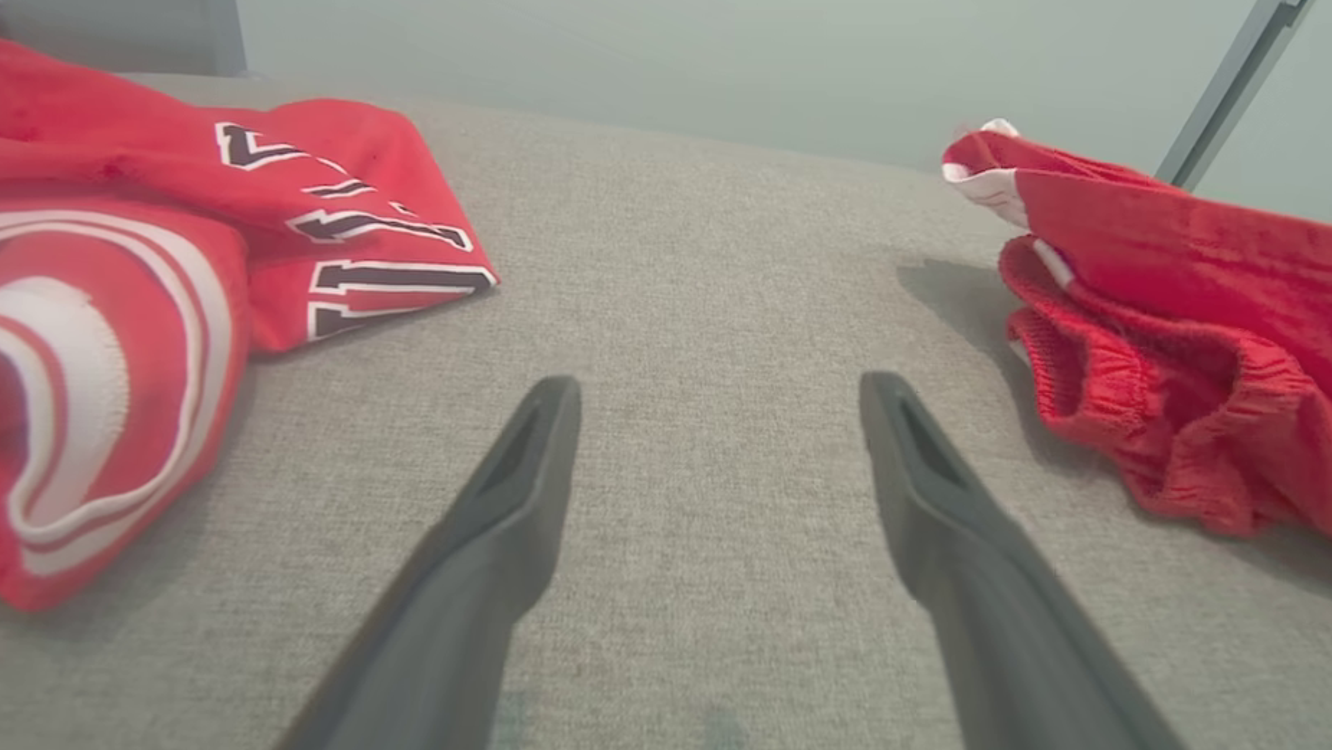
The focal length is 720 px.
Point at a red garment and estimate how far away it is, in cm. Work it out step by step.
Pixel: (1201, 328)
Endpoints: (1205, 525), (1298, 219)
Span in the image = sqrt((1298 - 1205)^2 + (525 - 219)^2) = 320 px
Real span ≈ 9.5 cm
Depth = focal length * real span / span in the image = 720 * 9.5 / 320 = 21.4 cm
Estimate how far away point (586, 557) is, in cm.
17.4
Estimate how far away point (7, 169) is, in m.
0.175
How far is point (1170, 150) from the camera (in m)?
0.768
